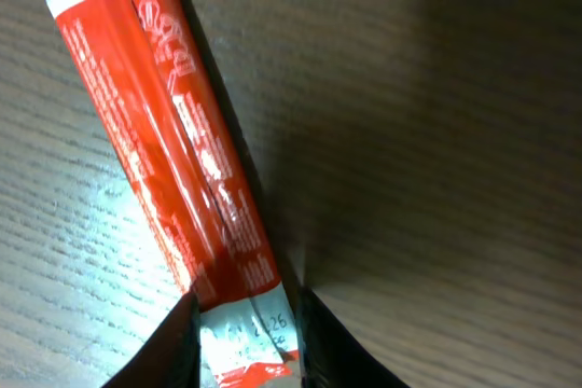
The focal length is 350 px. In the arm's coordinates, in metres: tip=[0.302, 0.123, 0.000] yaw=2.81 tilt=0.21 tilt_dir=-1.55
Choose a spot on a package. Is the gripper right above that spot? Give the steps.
Package: pixel (128, 37)
Spot straight below the gripper: (239, 315)
Error right in the image: about -0.026 m
Error up in the image: about 0.072 m
Image right, in the arm's axes = (cos(yaw), sin(yaw)) = (cos(2.81), sin(2.81)) = (-0.946, 0.326)
Image up, in the arm's axes = (-sin(yaw), cos(yaw)) = (-0.326, -0.946)
Move = error right * image right + error up * image up = -0.026 * (-0.946, 0.326) + 0.072 * (-0.326, -0.946) = (0.001, -0.077) m
Target = tip + move = (0.302, 0.123) + (0.001, -0.077) = (0.303, 0.046) m
Distance to move = sqrt(0.001^2 + (-0.077)^2) = 0.077 m
Lined up (within 0.02 m)? 0.077 >= 0.02, so no
